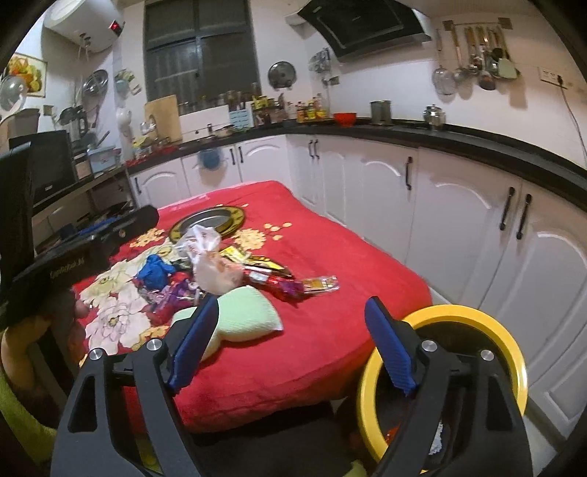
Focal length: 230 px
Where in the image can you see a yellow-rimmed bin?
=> [473, 319]
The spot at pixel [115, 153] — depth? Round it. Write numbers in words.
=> one hundred seventeen centimetres
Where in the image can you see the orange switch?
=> orange switch not visible
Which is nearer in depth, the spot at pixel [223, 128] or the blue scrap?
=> the blue scrap
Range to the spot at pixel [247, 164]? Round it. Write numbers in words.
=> one hundred sixty-four centimetres
